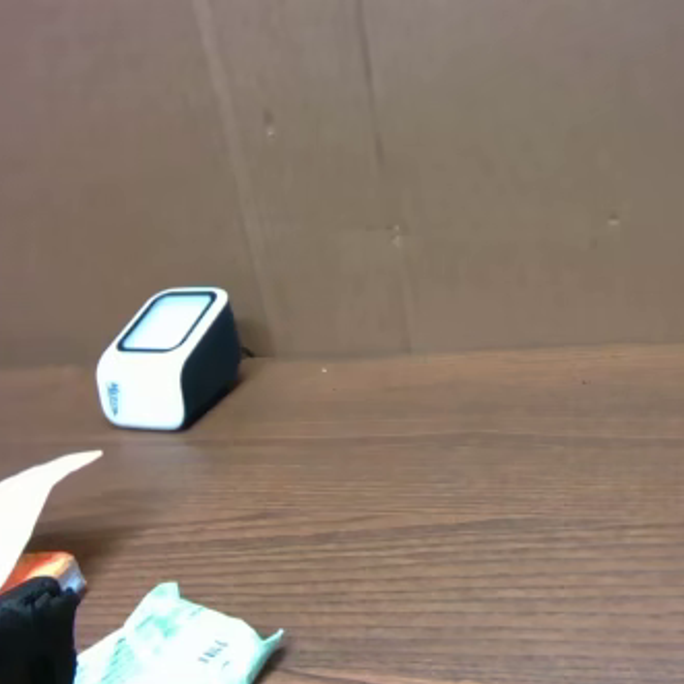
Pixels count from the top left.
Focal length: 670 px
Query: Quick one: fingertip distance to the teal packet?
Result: about 26.4 centimetres
